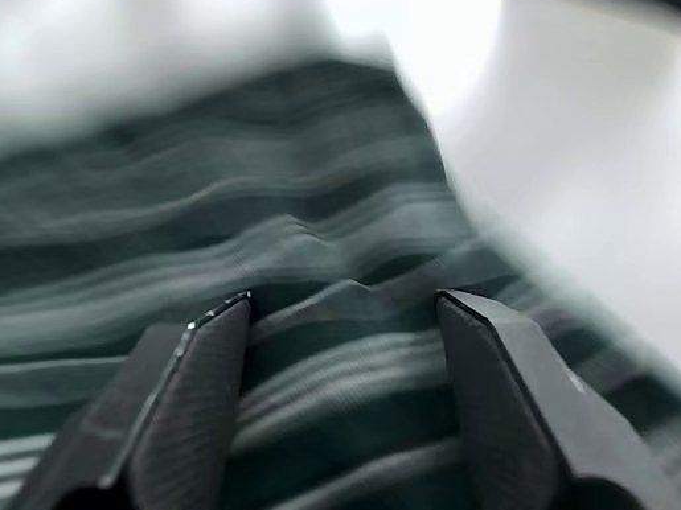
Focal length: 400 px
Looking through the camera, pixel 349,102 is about 15 cm away.
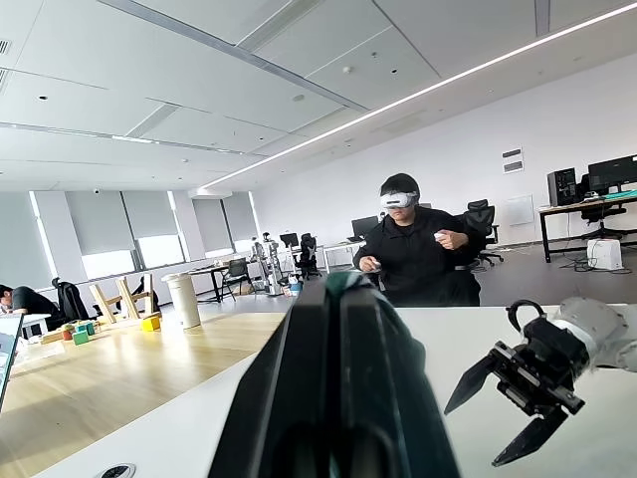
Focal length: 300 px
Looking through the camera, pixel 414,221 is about 122 cm away.
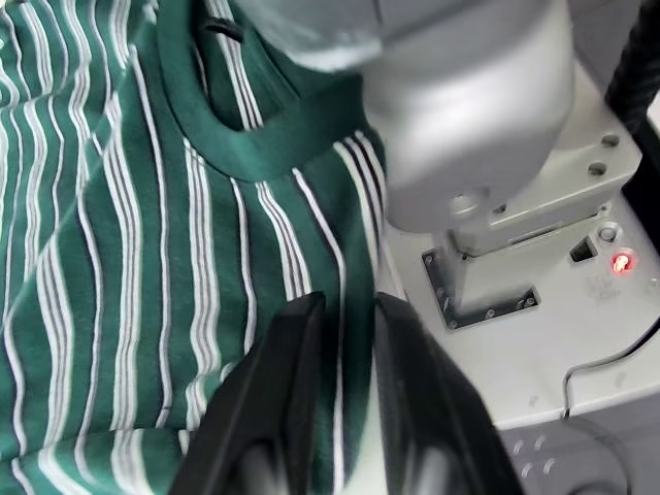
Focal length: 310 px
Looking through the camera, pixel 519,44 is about 8 cm away.
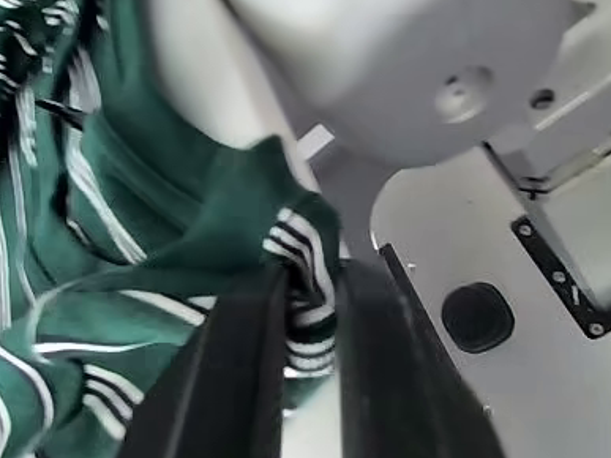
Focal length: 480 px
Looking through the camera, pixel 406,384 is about 6 cm away.
